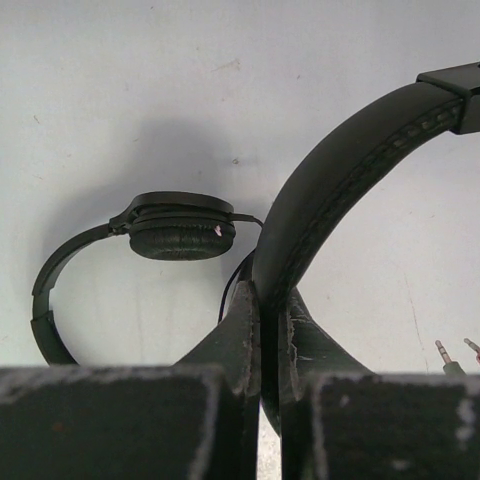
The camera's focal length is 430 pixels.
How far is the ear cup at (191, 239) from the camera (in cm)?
26.3
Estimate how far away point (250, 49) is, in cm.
31.8
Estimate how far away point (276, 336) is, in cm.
10.0
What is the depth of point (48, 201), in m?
0.309
